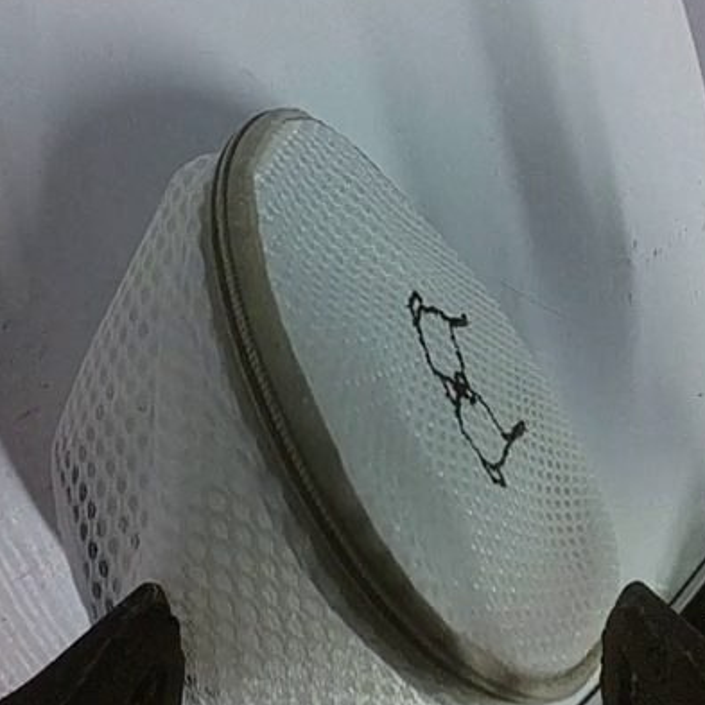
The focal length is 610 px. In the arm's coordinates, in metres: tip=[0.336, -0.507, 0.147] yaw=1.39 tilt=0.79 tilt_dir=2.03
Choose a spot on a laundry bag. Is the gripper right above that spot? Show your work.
Laundry bag: pixel (379, 374)
Spot straight below the gripper: (393, 625)
Gap right in the image ≈ 0.010 m (as if seen from straight overhead; perspective puts the point's pixel left of the landing spot)
Gap up in the image ≈ 0.040 m
Image right, in the arm's axes = (cos(yaw), sin(yaw)) = (cos(1.39), sin(1.39)) = (0.180, 0.984)
Image up, in the arm's axes = (-sin(yaw), cos(yaw)) = (-0.984, 0.180)
Move = gap right × image right + gap up × image up = 0.010 × (0.180, 0.984) + 0.040 × (-0.984, 0.180) = (-0.038, 0.017) m
New position = tip + move = (0.336, -0.507) + (-0.038, 0.017) = (0.298, -0.490) m
Length of the move = √((-0.038)² + 0.017²) = 0.042 m
Lined up (within 0.02 m)? 0.042 ≥ 0.02, so no
